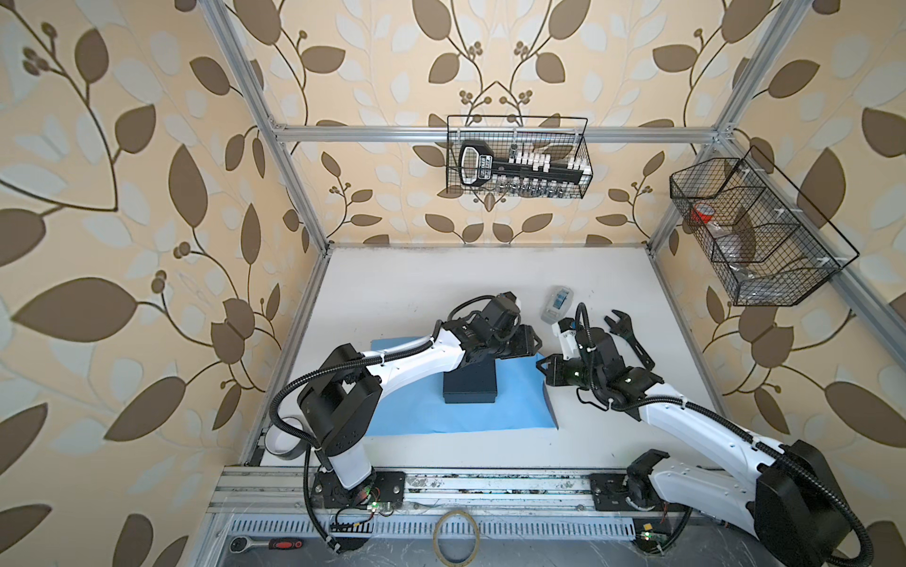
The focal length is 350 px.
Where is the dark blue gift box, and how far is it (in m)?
(477, 383), 0.842 m
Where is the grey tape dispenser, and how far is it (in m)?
(558, 299), 1.021 m
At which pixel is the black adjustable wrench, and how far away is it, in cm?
(623, 327), 100.4 cm
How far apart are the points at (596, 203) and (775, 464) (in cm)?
84.7
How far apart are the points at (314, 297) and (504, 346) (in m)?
0.70
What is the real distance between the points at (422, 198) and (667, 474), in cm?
92.6
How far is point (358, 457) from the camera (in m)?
0.59
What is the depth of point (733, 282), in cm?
65.2
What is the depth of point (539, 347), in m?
0.80
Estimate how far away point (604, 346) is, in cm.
63.8
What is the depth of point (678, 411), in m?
0.53
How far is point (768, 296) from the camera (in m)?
0.67
